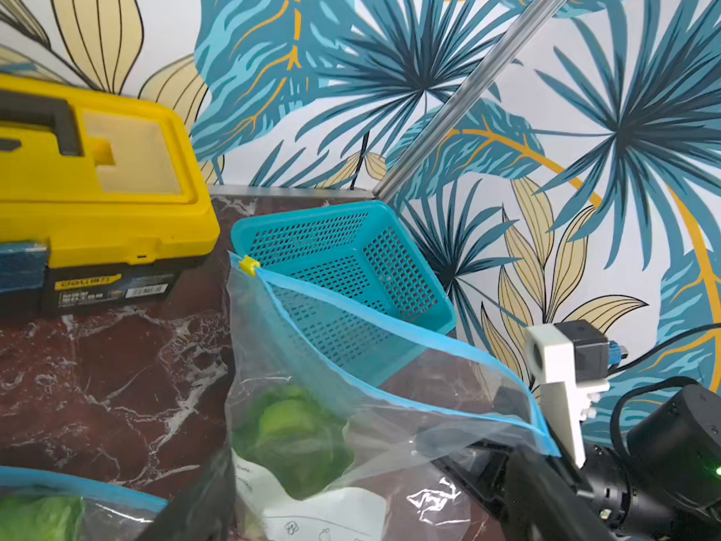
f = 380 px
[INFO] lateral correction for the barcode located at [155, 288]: Left
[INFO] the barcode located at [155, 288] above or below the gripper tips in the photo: Above
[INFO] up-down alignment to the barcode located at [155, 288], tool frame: 15.8 cm down
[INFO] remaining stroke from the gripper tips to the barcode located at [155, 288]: 31.9 cm
